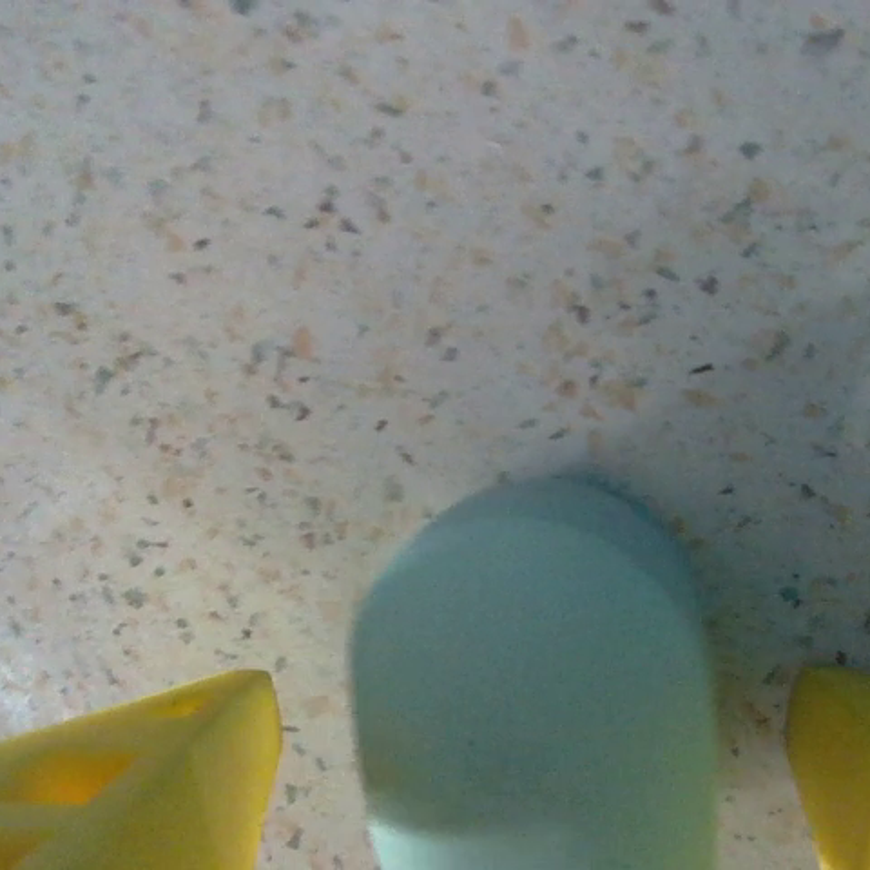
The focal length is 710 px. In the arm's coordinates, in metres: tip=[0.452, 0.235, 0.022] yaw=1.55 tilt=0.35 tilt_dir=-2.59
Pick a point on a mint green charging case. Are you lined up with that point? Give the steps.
Mint green charging case: pixel (535, 673)
Going straight down, the gripper lands at: (531, 705)
Gap right in the image ≈ 0.003 m
Gap up in the image ≈ 0.011 m
Image right, in the arm's axes = (cos(yaw), sin(yaw)) = (cos(1.55), sin(1.55)) = (0.021, 1.000)
Image up, in the arm's axes = (-sin(yaw), cos(yaw)) = (-1.000, 0.021)
Move = gap right × image right + gap up × image up = 0.003 × (0.021, 1.000) + 0.011 × (-1.000, 0.021) = (-0.011, 0.003) m
New position = tip + move = (0.452, 0.235) + (-0.011, 0.003) = (0.441, 0.238) m
Distance to move = √((-0.011)² + 0.003²) = 0.011 m
Lined up (within 0.02 m)? 0.011 < 0.02, so yes
